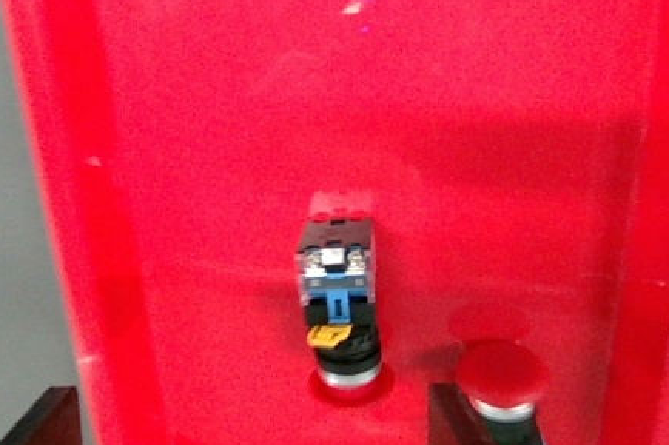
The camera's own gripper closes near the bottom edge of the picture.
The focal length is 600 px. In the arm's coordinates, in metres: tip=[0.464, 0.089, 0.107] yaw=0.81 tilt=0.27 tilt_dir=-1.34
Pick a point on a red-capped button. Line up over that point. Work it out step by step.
Red-capped button: at (497, 373)
Spot straight below the gripper: (298, 292)
Offset right in the picture ~ 0.083 m
Offset up in the picture ~ -0.042 m
Picture right, in the arm's axes = (cos(yaw), sin(yaw)) = (cos(0.81), sin(0.81)) = (0.689, 0.724)
Picture up, in the arm's axes = (-sin(yaw), cos(yaw)) = (-0.724, 0.689)
Move = offset right * picture right + offset up * picture up = 0.083 * (0.689, 0.724) + (-0.042) * (-0.724, 0.689) = (0.088, 0.031) m
Goal = tip + move = (0.464, 0.089) + (0.088, 0.031) = (0.552, 0.120) m
Distance to move = sqrt(0.088**2 + 0.031**2) = 0.093 m
Already lined up (within 0.02 m)? 0.093 >= 0.02, so no
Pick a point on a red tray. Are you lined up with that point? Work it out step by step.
Red tray: at (486, 34)
Spot straight below the gripper: (298, 292)
Offset right in the picture ~ 0.070 m
Offset up in the picture ~ 0.098 m
Picture right, in the arm's axes = (cos(yaw), sin(yaw)) = (cos(0.81), sin(0.81)) = (0.689, 0.724)
Picture up, in the arm's axes = (-sin(yaw), cos(yaw)) = (-0.724, 0.689)
Move = offset right * picture right + offset up * picture up = 0.070 * (0.689, 0.724) + 0.098 * (-0.724, 0.689) = (-0.023, 0.118) m
Goal = tip + move = (0.464, 0.089) + (-0.023, 0.118) = (0.441, 0.207) m
Distance to move = sqrt((-0.023)**2 + 0.118**2) = 0.120 m
Lined up (within 0.02 m)? 0.120 >= 0.02, so no
